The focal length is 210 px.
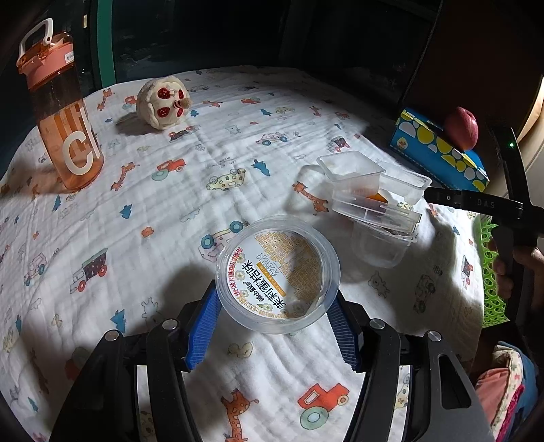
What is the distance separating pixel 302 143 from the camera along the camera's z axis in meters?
0.292

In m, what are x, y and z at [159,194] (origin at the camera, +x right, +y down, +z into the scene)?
(-0.120, -0.039, 0.200)

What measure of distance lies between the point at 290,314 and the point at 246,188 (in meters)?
0.153

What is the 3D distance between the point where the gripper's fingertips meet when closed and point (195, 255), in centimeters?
7.6

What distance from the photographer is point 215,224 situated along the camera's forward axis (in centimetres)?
19.0

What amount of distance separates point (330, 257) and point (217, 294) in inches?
2.57

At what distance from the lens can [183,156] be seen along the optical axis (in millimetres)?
238

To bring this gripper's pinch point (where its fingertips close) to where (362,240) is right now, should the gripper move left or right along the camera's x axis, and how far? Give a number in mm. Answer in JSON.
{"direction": "right", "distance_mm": 76}

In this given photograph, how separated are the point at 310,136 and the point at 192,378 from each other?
0.344 m

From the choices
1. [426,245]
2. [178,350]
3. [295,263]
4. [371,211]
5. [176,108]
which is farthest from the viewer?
[176,108]

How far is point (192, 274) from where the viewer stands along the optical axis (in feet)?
0.524

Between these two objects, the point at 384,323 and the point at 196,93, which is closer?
the point at 384,323

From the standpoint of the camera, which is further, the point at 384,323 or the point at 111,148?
the point at 111,148

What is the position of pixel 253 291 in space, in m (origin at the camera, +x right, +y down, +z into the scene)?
(-0.010, 0.033, 0.111)

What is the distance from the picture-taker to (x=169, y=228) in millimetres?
179

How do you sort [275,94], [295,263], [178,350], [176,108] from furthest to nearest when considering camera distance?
1. [275,94]
2. [176,108]
3. [295,263]
4. [178,350]

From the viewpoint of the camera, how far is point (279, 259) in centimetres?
12.2

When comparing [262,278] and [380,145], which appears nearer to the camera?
[262,278]

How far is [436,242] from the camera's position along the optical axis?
0.728ft

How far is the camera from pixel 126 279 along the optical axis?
0.474 ft

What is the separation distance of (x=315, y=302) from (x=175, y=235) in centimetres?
13.6

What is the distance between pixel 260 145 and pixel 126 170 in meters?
0.186

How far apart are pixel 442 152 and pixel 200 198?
0.404 m

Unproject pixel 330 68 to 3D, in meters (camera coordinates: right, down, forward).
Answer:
(0.207, -0.570, 0.548)

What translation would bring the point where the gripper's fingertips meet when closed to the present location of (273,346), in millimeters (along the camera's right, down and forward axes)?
(2, 50, 7)

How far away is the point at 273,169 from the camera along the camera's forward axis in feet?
0.809

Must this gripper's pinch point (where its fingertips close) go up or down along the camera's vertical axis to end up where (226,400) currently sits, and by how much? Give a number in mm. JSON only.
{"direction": "down", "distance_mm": 84}
